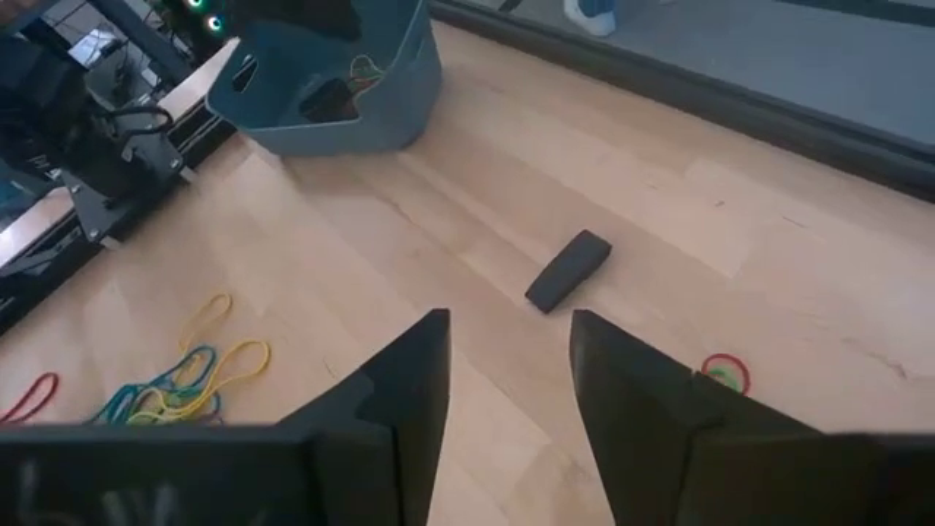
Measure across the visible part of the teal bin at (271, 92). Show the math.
Physical size ≈ 21.6 cm
Edge pixels: (212, 85), (440, 71)
Apparent size = √((440 - 212)² + (85 - 71)²) = 228 px
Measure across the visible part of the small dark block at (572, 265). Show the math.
Physical size ≈ 5.9 cm
Edge pixels: (534, 305), (600, 238)
Apparent size = √((600 - 534)² + (305 - 238)²) = 94 px
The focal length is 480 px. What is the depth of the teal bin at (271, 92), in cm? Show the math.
Distance = focal length · physical size / apparent size = 480 · 21.6 / 228 = 45.5 cm
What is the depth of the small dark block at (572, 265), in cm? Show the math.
Distance = focal length · physical size / apparent size = 480 · 5.9 / 94 = 30.1 cm
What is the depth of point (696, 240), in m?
0.300
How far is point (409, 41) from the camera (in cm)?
37.9
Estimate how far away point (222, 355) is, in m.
0.380
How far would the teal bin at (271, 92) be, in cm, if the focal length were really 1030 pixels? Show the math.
Distance = focal length · physical size / apparent size = 1030 · 21.6 / 228 = 97.6 cm
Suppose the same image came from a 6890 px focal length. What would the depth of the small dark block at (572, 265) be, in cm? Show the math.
Distance = focal length · physical size / apparent size = 6890 · 5.9 / 94 = 432.5 cm
